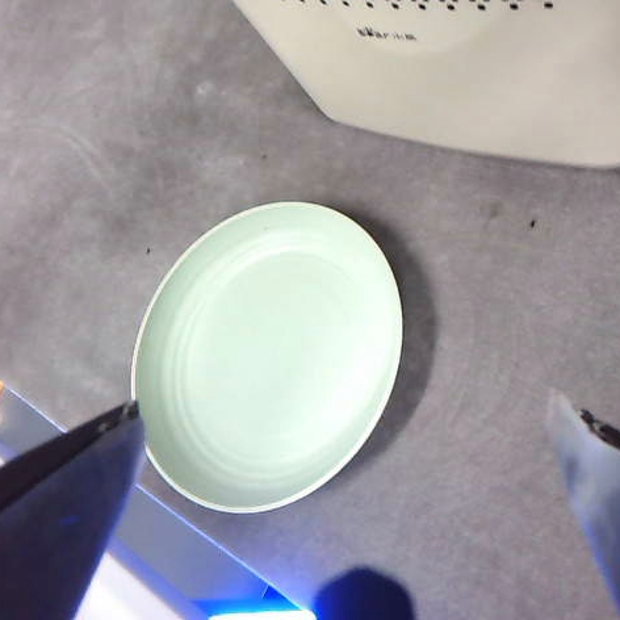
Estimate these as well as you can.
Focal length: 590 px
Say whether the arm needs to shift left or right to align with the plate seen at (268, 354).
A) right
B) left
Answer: B
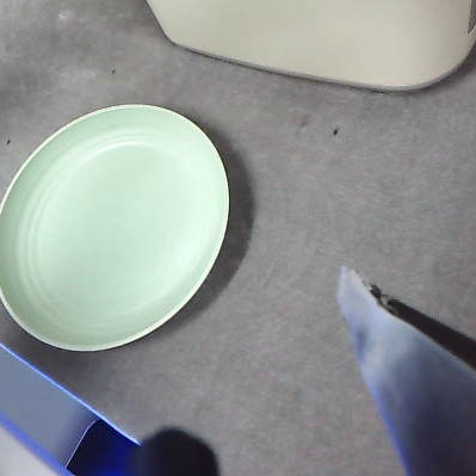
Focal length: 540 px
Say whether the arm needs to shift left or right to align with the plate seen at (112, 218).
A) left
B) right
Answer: A
